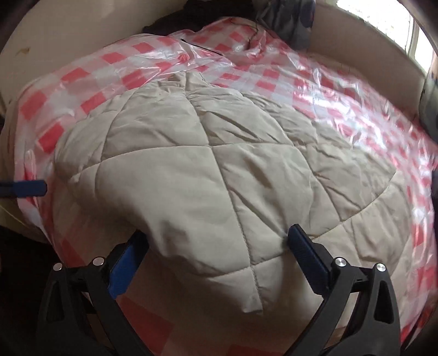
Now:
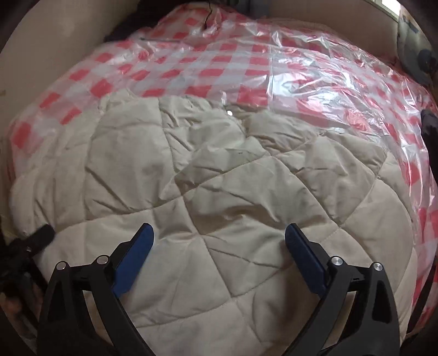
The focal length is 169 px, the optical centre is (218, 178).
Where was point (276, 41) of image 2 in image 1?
[316, 79]
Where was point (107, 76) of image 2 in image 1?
[144, 69]
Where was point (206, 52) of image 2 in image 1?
[249, 73]
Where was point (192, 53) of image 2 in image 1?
[234, 70]
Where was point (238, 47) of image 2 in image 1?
[281, 76]
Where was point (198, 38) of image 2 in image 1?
[241, 56]
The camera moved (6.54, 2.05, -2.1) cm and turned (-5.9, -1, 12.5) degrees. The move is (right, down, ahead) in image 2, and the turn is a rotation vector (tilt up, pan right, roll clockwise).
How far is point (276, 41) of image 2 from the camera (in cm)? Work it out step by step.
Match in image 1: (316, 79)
Lens distortion: too large to triangulate
Depth: about 44.7 cm
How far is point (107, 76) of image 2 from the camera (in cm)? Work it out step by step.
Match in image 1: (144, 69)
Lens distortion: too large to triangulate
Depth: about 32.4 cm
